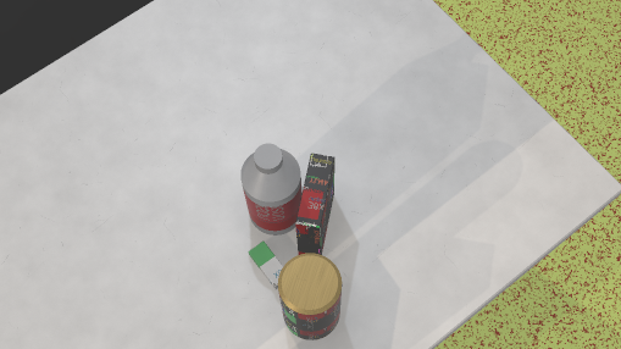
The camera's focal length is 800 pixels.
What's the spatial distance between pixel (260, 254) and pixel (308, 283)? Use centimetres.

14.1 centimeters.

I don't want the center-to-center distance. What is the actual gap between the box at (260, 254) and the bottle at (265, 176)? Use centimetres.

1.3 centimeters.

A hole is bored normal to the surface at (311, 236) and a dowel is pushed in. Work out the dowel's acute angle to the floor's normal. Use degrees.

90 deg.

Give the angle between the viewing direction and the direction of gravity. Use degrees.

25 deg.

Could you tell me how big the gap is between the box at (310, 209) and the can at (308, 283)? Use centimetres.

3.2 centimeters.

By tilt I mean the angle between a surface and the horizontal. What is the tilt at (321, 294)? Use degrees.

0 deg.

